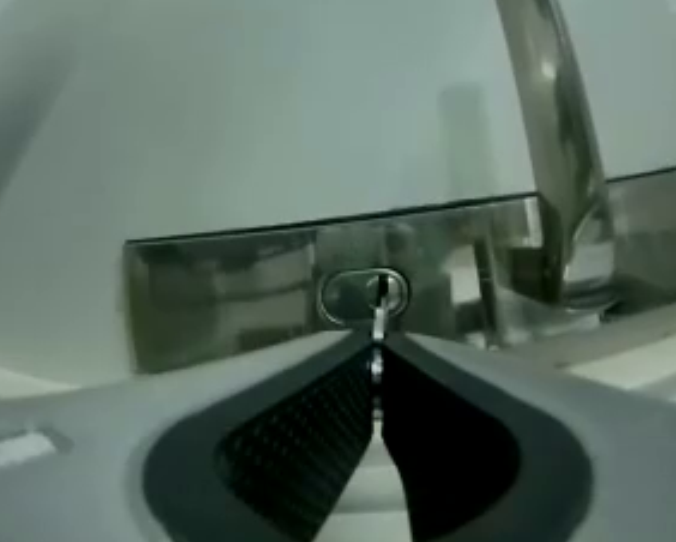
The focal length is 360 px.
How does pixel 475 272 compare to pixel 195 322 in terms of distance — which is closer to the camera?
pixel 475 272

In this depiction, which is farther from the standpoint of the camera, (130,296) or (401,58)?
(130,296)

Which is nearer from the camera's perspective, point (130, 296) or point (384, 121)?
point (384, 121)

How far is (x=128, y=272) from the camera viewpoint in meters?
0.188

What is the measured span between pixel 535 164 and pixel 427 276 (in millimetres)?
70

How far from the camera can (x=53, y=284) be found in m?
0.201

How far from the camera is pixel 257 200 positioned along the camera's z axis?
0.580 feet

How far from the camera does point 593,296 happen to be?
9.9 centimetres

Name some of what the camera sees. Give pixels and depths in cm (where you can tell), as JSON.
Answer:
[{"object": "small metal key", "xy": [377, 322]}, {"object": "lever handle", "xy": [545, 99], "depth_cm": 9.4}]

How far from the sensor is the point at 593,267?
0.314ft

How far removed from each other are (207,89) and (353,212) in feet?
0.349

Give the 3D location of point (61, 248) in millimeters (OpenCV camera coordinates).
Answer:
(-167, -3, 199)

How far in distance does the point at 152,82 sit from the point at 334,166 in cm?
12.4

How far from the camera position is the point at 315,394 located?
88 mm

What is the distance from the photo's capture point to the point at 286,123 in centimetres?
17.2

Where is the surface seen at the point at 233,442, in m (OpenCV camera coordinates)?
(-0.018, 0.030, 0.064)

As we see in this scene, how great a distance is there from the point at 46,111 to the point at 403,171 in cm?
24.0

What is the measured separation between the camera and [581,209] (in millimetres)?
93
